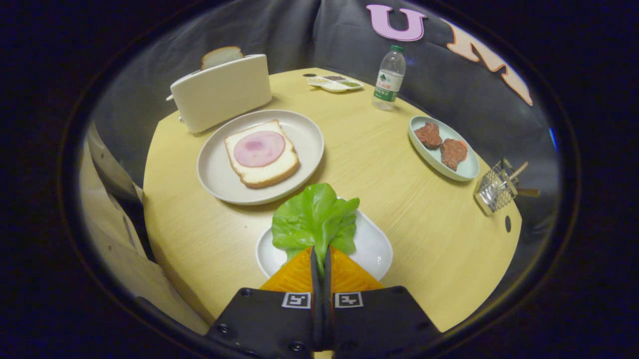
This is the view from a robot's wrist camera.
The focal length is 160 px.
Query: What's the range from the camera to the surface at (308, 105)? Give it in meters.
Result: The depth is 0.358 m.
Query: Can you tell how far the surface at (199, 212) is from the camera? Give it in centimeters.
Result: 19.2 cm from the camera.
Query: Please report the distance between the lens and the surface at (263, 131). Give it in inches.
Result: Close to 9.7 in.
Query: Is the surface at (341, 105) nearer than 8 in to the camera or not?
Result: no
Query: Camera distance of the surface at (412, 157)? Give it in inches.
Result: I'd estimate 11.0 in.
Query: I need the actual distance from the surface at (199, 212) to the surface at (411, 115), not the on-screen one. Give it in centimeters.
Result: It's about 54.5 cm.
